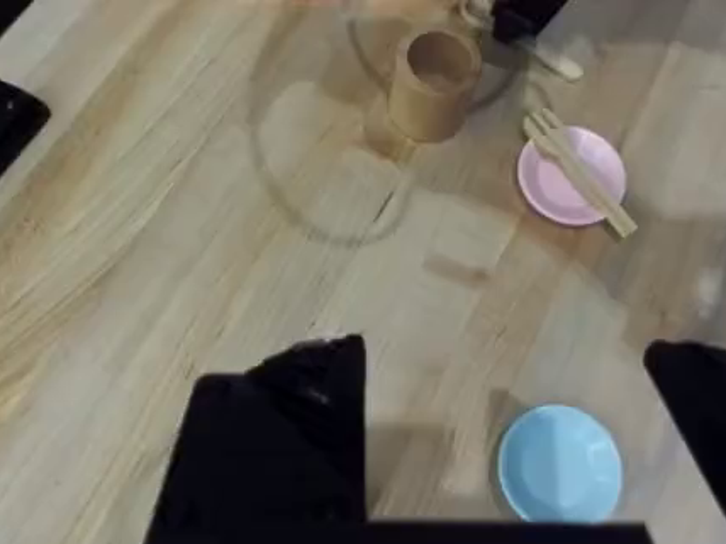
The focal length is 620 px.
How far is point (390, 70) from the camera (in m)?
0.48
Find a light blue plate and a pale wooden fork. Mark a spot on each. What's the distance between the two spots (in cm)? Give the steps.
Light blue plate: pixel (560, 463), depth ≈ 39.6 cm
Pale wooden fork: pixel (545, 127), depth ≈ 45.2 cm
Gap in the image plane ≈ 23.2 cm
Depth gap = 45.2 − 39.6 = 5.6 cm
Distance = √(gap in the image plane² + depth gap²) = √(23.2² + 5.6²) = 23.9 cm
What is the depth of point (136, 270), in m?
0.42
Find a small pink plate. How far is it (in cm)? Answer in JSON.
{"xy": [552, 195], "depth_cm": 44.8}
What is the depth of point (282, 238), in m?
0.43
